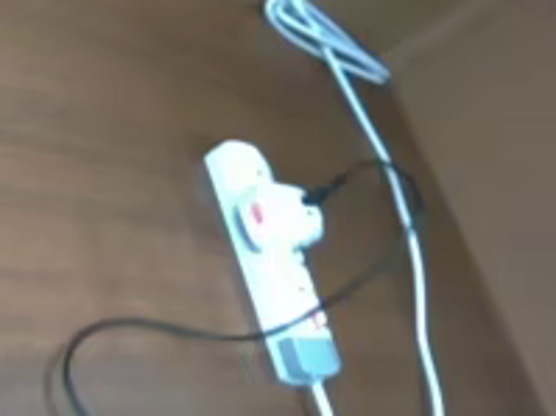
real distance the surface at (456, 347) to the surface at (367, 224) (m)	0.147
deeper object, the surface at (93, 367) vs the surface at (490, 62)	surface at (490, 62)
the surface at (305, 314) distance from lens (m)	0.727
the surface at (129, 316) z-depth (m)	0.607
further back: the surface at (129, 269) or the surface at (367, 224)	surface at (367, 224)
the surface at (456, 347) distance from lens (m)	0.943
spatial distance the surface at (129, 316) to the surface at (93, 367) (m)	0.057
